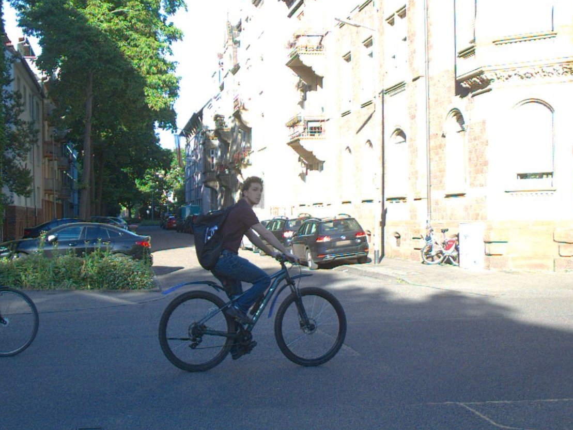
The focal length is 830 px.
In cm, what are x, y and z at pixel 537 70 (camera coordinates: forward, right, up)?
(2003, 592, 325)

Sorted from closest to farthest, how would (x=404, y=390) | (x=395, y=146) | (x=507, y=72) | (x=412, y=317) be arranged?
(x=404, y=390) → (x=412, y=317) → (x=507, y=72) → (x=395, y=146)

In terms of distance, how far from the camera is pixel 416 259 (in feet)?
82.8

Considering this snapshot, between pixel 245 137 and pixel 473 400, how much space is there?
173ft

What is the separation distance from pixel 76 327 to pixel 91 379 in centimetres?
359

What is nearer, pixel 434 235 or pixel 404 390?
pixel 404 390

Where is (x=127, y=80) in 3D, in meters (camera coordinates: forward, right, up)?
(42.42, -8.18, 6.60)

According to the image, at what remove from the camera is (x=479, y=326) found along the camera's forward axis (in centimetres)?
1069

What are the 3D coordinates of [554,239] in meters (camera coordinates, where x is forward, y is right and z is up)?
(19.99, 6.29, -0.53)

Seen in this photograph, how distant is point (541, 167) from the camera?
2042cm

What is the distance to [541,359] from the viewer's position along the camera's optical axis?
8651 millimetres

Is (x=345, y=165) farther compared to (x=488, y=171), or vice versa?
(x=345, y=165)

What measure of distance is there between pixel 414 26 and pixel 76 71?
24.6 m

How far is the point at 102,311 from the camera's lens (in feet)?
43.0

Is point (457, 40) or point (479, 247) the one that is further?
point (457, 40)

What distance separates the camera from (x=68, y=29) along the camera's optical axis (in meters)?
36.7

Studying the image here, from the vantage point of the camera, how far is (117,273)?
1789 cm

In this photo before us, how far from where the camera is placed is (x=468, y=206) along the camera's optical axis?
22428mm

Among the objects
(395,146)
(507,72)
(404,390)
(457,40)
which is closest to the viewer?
(404,390)

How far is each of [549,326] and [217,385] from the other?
5.11 meters

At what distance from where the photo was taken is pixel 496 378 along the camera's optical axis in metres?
7.72

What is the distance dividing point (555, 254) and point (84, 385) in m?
15.2

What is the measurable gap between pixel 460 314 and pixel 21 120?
42308 mm
